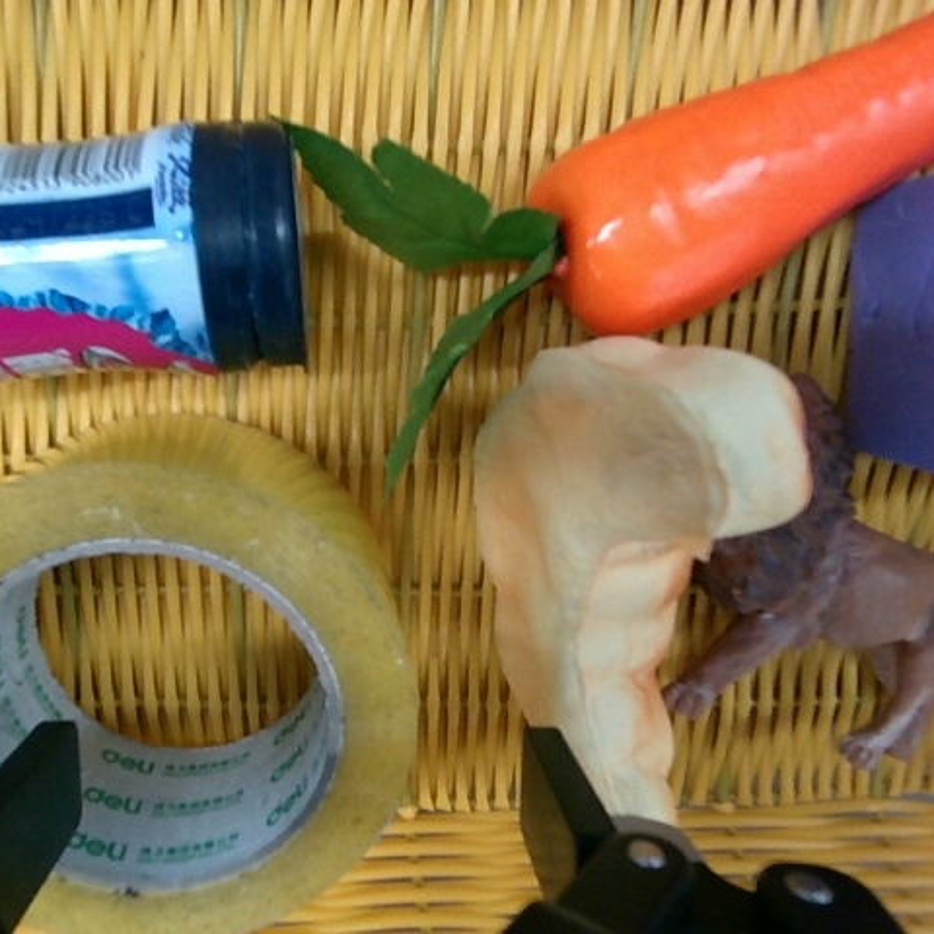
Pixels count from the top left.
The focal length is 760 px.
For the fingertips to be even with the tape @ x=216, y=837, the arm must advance 1.0 centimeters.
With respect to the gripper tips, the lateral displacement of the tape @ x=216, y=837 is 2.2 centimeters to the left.
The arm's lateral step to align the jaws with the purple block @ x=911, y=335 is 13.2 centimeters to the right.
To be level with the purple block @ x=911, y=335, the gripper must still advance 0.8 centimeters.
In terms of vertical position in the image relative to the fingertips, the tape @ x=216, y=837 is further down.
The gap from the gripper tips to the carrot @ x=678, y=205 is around 13.4 centimeters.
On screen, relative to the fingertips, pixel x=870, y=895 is lower.
